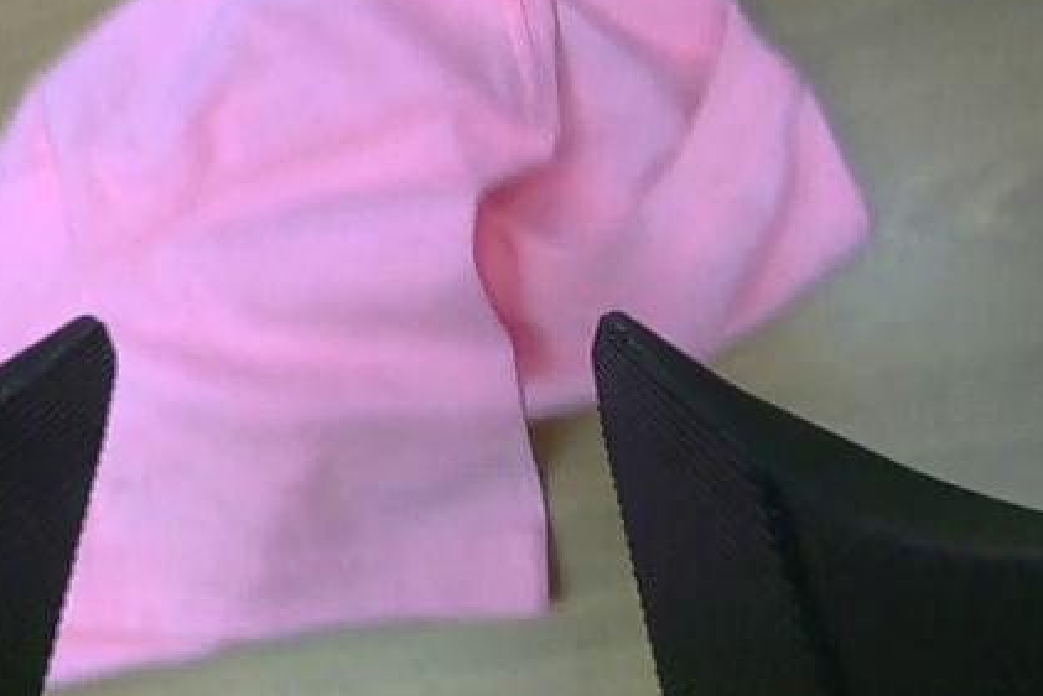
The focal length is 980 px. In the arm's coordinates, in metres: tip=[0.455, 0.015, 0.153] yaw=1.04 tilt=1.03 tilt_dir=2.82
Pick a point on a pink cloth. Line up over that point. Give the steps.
Pink cloth: at (414, 127)
Where the gripper would land: (489, 334)
Error right in the image ≈ -0.021 m
Error up in the image ≈ 0.055 m
Image right, in the arm's axes = (cos(yaw), sin(yaw)) = (cos(1.04), sin(1.04)) = (0.506, 0.862)
Image up, in the arm's axes = (-sin(yaw), cos(yaw)) = (-0.862, 0.506)
Move = error right × image right + error up × image up = -0.021 × (0.506, 0.862) + 0.055 × (-0.862, 0.506) = (-0.058, 0.010) m
Target = tip + move = (0.455, 0.015) + (-0.058, 0.010) = (0.397, 0.025) m
Distance to move = √((-0.058)² + 0.010²) = 0.059 m
Lined up already (within 0.02 m)? 0.059 ≥ 0.02, so no
